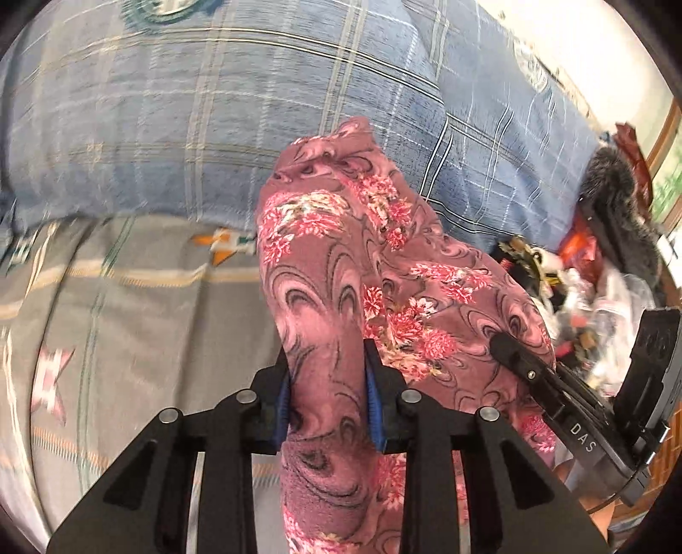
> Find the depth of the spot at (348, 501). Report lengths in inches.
2.8
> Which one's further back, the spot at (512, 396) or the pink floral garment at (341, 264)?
spot at (512, 396)
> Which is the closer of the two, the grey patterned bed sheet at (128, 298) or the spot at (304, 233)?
spot at (304, 233)
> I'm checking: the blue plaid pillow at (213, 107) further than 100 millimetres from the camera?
Yes.
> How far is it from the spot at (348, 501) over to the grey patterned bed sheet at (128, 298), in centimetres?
25.9
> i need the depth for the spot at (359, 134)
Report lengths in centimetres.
17.6
